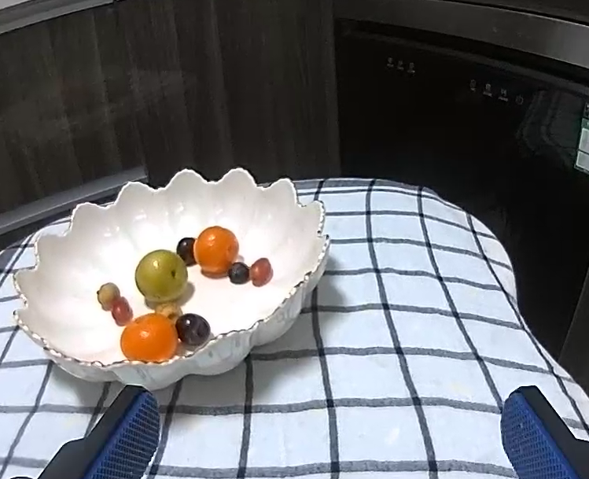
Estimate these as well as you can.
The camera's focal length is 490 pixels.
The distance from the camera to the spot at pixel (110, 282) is 43.5 cm.
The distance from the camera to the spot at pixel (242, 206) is 51.0 cm.
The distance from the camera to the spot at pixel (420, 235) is 49.6 cm.
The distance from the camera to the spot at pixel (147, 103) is 82.5 cm.
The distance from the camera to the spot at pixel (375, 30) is 77.6 cm.
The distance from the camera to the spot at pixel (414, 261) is 46.1 cm.
